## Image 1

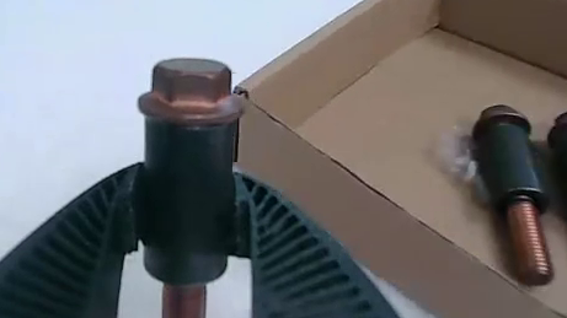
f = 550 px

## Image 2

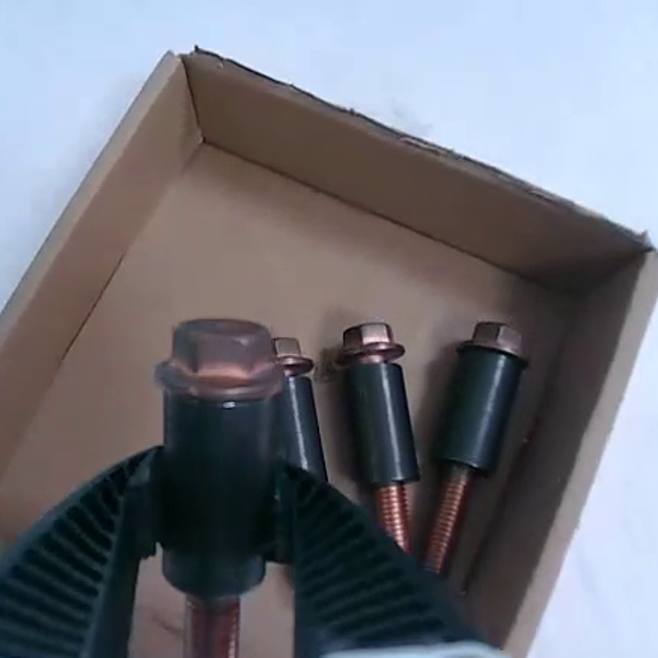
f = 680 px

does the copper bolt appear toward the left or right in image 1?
right
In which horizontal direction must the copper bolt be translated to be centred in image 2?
right
